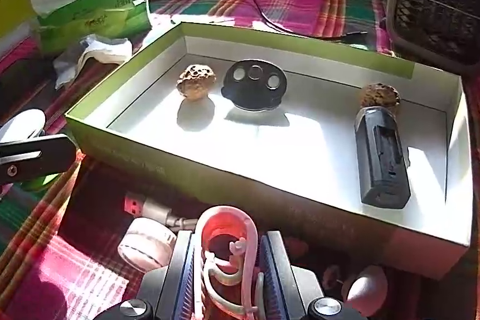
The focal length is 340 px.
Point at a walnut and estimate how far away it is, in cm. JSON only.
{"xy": [198, 79], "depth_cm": 24.4}
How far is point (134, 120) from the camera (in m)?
0.253
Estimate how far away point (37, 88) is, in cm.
31.5
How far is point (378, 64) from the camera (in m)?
0.232
